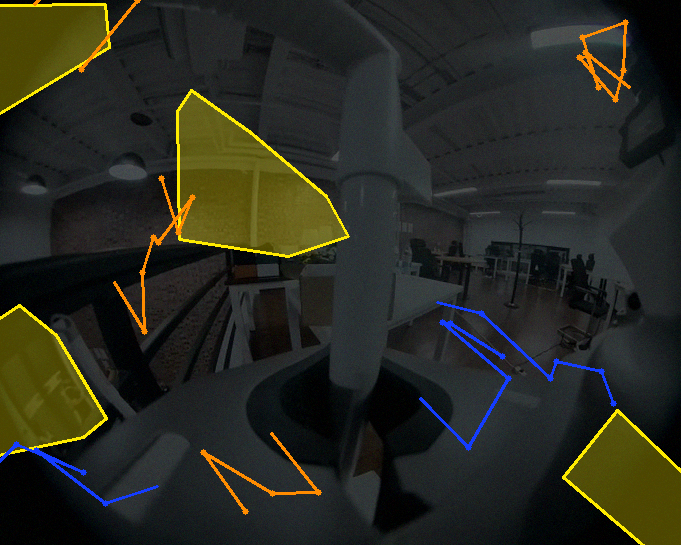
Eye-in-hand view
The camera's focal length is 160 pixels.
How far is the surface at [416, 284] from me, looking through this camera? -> approx. 77 centimetres
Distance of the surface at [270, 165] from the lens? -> approx. 249 centimetres
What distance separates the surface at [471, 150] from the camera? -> approx. 205 centimetres
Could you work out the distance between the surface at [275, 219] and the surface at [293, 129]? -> approx. 157 centimetres
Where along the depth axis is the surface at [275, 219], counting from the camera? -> approx. 271 centimetres
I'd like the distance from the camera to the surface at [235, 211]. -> approx. 238 centimetres
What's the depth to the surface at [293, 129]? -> approx. 202 centimetres
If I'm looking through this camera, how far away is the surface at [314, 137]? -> approx. 230 centimetres
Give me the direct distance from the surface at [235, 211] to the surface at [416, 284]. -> approx. 294 centimetres
